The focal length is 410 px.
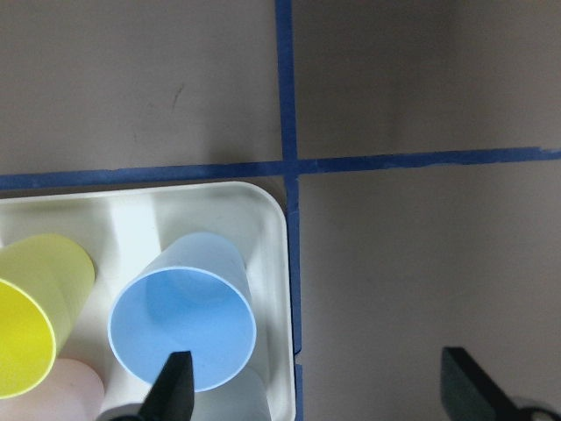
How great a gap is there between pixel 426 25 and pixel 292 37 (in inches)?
3.34

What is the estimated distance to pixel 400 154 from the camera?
27.9 centimetres

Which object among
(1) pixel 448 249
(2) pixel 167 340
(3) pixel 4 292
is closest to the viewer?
(2) pixel 167 340

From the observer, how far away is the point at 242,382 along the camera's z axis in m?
0.294

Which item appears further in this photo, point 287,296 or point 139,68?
point 287,296

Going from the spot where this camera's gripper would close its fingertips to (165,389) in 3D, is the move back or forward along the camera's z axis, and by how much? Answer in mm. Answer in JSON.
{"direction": "back", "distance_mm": 42}

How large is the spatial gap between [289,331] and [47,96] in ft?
0.742

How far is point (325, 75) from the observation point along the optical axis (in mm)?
261

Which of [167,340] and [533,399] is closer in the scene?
[167,340]

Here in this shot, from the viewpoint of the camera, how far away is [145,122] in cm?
26.2

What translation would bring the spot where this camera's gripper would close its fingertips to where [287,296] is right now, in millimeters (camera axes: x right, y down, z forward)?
(-10, 4, 133)

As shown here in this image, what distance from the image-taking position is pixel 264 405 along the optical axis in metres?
0.294

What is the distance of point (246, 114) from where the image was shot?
0.265 meters

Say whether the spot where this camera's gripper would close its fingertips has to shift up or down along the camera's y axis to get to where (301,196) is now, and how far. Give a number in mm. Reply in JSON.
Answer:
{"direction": "up", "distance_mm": 68}

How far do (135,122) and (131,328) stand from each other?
0.421 ft

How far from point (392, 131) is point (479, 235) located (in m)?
0.105

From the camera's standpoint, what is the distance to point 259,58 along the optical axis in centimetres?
25.5

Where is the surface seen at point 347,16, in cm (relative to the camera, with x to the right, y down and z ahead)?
(4.0, -12.1, 25.1)

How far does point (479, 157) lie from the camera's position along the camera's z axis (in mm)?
283

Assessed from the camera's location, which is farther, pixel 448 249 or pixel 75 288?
pixel 448 249

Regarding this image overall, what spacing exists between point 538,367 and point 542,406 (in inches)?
1.66

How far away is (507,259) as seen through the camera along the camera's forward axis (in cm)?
30.8

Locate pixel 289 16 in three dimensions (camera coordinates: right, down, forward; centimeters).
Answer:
(0.4, -12.0, 24.9)

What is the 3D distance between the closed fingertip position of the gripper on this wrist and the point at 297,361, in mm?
175

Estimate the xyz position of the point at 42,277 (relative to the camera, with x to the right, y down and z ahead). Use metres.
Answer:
(-0.130, 0.035, 0.219)

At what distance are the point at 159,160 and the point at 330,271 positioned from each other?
0.476ft

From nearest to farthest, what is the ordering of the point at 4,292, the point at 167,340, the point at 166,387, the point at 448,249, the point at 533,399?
1. the point at 166,387
2. the point at 167,340
3. the point at 4,292
4. the point at 448,249
5. the point at 533,399
